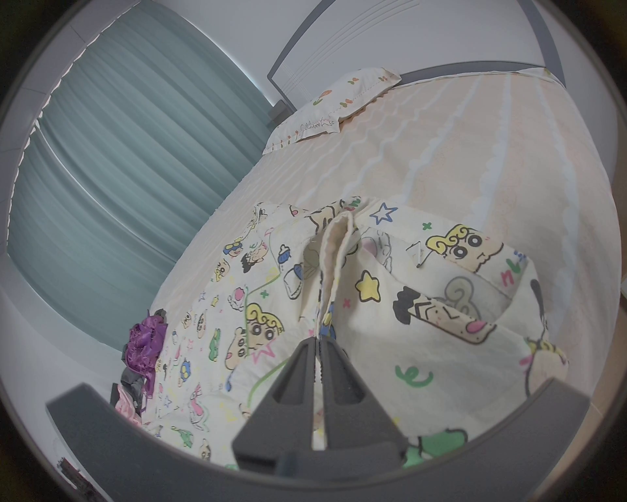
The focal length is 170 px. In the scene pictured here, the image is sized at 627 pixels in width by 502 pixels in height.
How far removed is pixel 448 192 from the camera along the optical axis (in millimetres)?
116

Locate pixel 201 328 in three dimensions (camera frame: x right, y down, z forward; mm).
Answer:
(-195, 134, 246)

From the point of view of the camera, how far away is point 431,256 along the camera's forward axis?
101 millimetres

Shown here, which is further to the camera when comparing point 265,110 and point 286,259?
point 265,110

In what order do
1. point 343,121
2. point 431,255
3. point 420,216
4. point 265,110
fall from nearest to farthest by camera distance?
point 431,255, point 420,216, point 343,121, point 265,110

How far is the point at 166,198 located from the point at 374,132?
5.178 ft

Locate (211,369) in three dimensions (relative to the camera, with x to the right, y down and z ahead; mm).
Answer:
(-134, 154, 172)

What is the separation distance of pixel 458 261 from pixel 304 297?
12.5 cm

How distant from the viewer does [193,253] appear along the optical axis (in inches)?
29.13

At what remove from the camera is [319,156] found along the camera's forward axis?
0.346m

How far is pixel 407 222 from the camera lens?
12.7 cm

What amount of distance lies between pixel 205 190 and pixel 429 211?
1.574 m

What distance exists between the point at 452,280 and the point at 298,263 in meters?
0.113

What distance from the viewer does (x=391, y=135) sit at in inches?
8.63

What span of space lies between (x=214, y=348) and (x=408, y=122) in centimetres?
45.2

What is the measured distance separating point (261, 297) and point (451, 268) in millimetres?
154

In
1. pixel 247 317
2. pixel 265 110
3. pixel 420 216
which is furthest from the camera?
pixel 265 110

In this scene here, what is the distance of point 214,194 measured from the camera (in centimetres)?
128.2

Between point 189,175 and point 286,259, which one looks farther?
point 189,175

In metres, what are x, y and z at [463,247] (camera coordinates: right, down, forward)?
(0.098, -0.003, 0.088)

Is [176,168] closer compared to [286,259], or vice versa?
[286,259]

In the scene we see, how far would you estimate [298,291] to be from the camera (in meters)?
0.144

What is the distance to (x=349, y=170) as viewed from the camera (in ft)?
0.764
